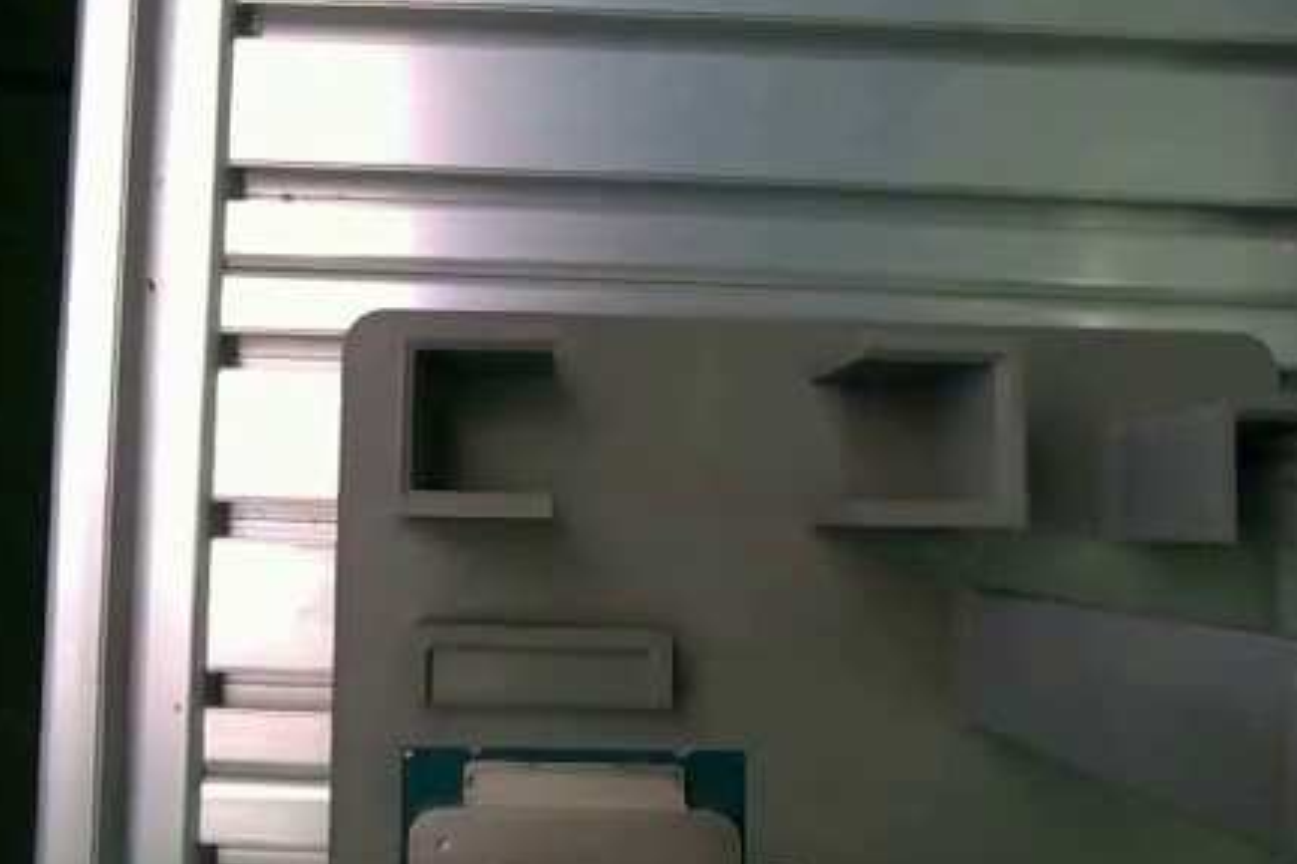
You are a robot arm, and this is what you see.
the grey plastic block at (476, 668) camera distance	26.1 centimetres
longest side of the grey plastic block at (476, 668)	5.5 centimetres
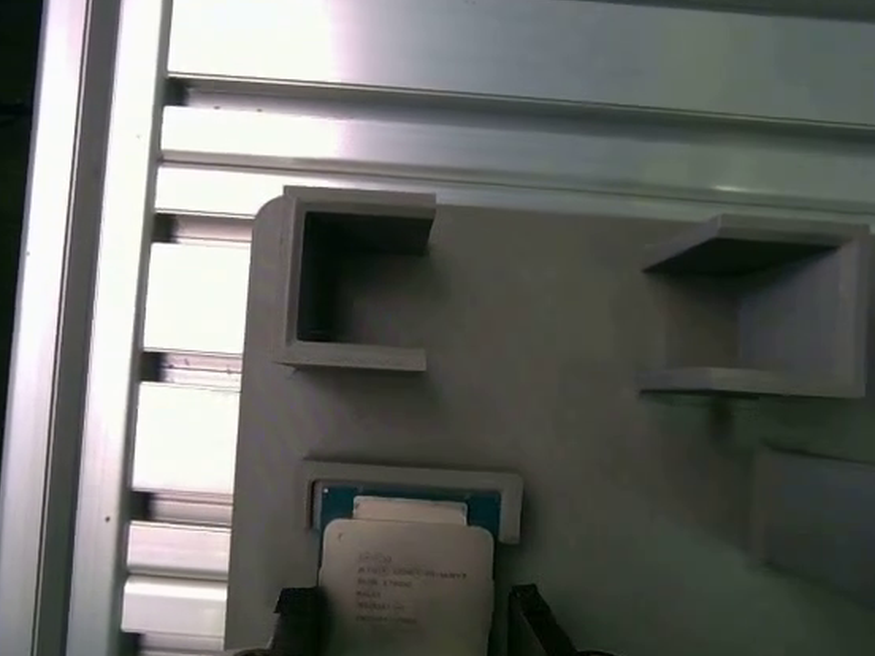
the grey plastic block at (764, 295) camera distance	16.0 centimetres
